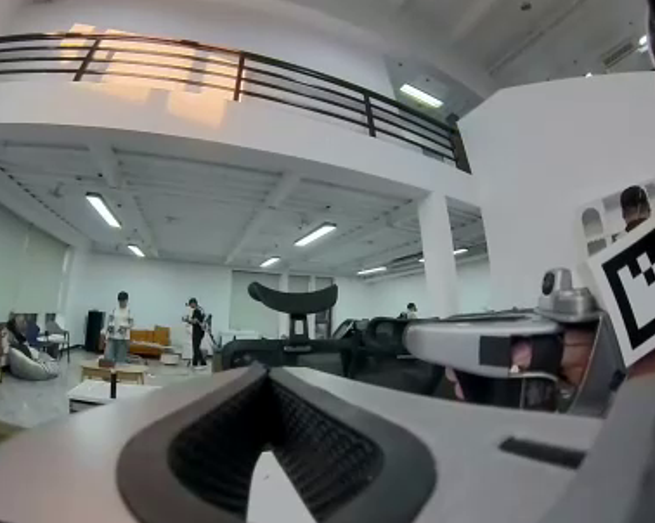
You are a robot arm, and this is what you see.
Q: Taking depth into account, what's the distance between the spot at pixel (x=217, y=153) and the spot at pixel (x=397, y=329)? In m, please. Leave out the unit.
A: 1.93
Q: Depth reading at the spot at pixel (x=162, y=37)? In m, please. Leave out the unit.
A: 1.94
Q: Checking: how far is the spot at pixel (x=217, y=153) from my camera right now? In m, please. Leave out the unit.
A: 1.99
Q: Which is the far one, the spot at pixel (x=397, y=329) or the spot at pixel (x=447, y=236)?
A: spot at pixel (x=447, y=236)
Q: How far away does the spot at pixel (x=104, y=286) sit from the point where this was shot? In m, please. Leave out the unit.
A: 4.69
